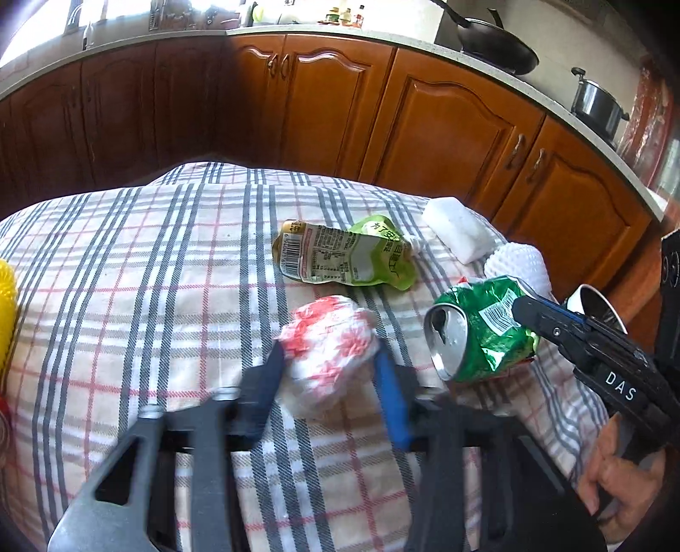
Input: Which would a tape measure from the camera show a bigger reading for, the crumpled wrapper at [329, 352] or the green pouch at [349, 254]?
A: the crumpled wrapper
B: the green pouch
Output: B
Input: If the crumpled wrapper at [329, 352] and the green pouch at [349, 254] were towed in a line straight toward the camera, would the green pouch at [349, 254] be in front?
A: no
B: yes
Output: A
